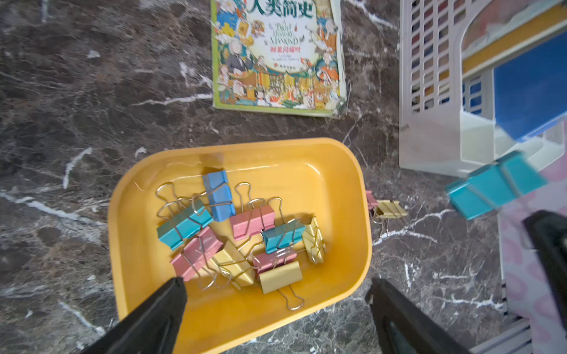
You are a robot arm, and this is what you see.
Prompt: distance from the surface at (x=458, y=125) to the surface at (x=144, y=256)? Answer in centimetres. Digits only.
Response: 39.9

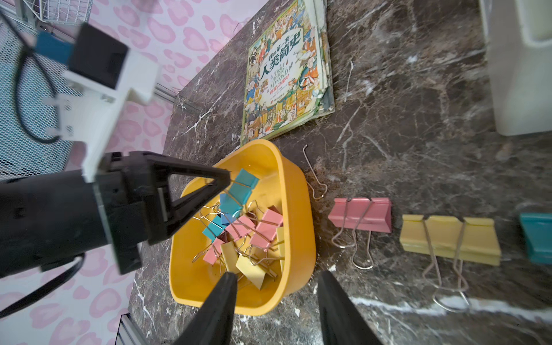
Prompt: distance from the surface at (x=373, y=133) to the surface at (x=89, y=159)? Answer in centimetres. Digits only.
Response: 24.0

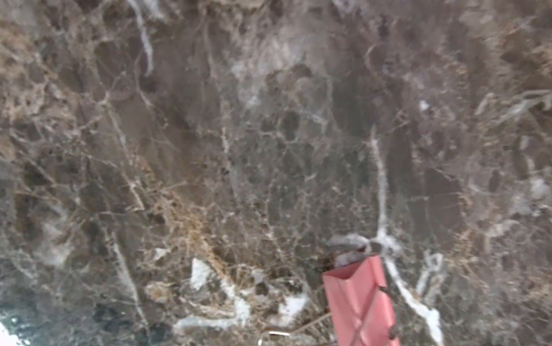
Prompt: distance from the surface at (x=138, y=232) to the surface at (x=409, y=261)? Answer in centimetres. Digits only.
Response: 11.3

